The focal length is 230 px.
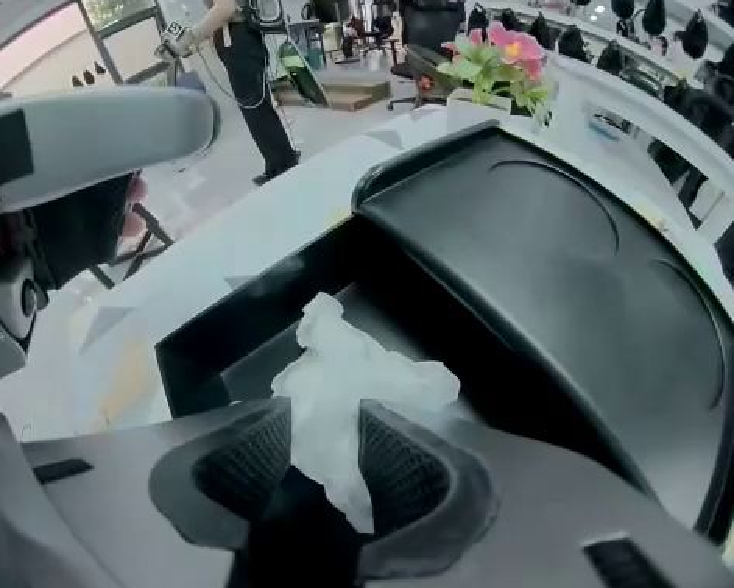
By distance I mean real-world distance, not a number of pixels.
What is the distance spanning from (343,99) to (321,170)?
8.334ft

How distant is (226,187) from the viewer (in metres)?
1.47

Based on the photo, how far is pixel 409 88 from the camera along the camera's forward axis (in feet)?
7.03

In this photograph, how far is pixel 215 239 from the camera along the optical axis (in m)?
0.20

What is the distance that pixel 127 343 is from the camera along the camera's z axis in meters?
0.14

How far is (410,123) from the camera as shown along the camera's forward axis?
0.31 meters

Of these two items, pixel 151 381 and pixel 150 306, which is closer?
pixel 151 381

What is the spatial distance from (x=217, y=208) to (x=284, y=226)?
1.56 meters

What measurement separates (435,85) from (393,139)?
1.57 metres

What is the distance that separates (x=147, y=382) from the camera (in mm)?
130

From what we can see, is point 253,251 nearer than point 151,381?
No

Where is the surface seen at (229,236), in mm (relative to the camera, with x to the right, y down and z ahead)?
(-134, -58, 206)

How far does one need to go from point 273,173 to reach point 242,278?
139.6 cm

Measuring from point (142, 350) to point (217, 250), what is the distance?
4.51 inches

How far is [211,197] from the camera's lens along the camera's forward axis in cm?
143.2

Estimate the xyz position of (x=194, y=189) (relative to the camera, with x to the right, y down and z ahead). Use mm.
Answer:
(-1392, -868, 1528)

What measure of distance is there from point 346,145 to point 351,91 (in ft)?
8.79

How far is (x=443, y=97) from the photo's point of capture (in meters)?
1.23

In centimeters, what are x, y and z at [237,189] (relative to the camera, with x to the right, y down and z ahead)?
(-89.6, -74.7, 143.3)

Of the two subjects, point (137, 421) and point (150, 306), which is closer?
point (137, 421)

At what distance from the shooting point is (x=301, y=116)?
2.06 meters
